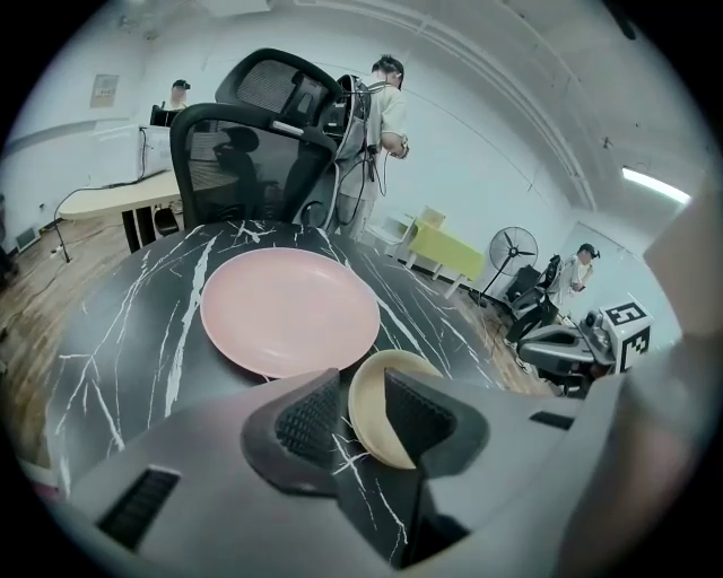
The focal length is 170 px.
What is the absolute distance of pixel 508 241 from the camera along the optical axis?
213.4 centimetres

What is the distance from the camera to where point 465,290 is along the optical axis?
281.5 centimetres

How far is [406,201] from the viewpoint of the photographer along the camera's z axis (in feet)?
6.448

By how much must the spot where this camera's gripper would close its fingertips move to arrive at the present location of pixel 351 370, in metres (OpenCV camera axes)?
(-0.020, 0.051, 0.094)

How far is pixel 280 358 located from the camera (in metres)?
0.175

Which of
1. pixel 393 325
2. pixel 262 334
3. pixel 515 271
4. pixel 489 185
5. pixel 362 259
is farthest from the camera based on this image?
pixel 515 271

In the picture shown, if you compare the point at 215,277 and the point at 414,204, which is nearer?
the point at 215,277

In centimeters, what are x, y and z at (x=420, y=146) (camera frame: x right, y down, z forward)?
(69.3, -167.5, 159.4)

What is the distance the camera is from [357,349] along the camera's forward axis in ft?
0.665

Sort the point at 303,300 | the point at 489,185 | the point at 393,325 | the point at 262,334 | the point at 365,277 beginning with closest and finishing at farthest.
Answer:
the point at 262,334
the point at 303,300
the point at 393,325
the point at 365,277
the point at 489,185

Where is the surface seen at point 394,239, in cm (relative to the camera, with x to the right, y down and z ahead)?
(38.5, -56.8, 191.7)

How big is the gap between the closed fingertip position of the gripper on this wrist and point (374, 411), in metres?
0.098

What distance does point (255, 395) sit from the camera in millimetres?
62

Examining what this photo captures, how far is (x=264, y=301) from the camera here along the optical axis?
228mm

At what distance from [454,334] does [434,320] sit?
0.058m

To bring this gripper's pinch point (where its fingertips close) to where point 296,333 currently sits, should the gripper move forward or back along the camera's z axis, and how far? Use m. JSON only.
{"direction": "forward", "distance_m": 0.104}

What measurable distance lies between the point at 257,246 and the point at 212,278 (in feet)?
0.571

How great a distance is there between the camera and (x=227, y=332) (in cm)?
15.7

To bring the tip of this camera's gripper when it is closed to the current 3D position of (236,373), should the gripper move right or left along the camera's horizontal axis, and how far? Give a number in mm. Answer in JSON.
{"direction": "left", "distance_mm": 142}

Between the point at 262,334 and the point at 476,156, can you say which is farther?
the point at 476,156

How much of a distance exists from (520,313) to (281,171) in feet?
12.406

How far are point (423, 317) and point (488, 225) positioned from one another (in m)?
2.718

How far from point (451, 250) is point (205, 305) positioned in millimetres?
2044

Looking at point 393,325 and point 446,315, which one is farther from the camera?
point 446,315

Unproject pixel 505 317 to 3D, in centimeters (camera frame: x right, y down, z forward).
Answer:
(262.5, 53.6, 254.6)

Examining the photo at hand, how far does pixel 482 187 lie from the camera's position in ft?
6.031

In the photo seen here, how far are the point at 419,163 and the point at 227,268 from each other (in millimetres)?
2280
